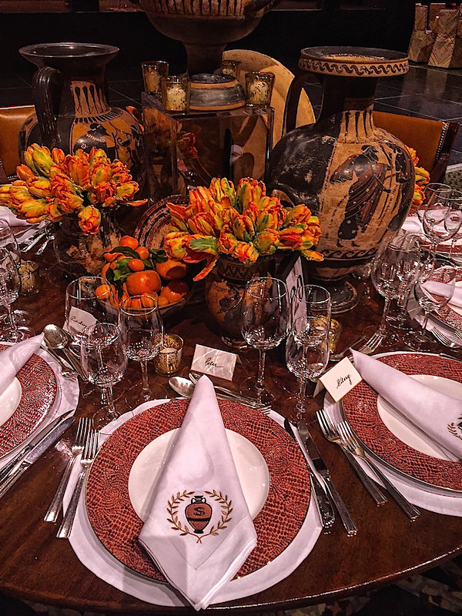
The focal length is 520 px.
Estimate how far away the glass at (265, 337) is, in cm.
91.3
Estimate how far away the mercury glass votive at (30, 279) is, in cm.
123.5
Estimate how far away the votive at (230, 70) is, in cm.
126.6
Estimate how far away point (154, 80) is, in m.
1.317
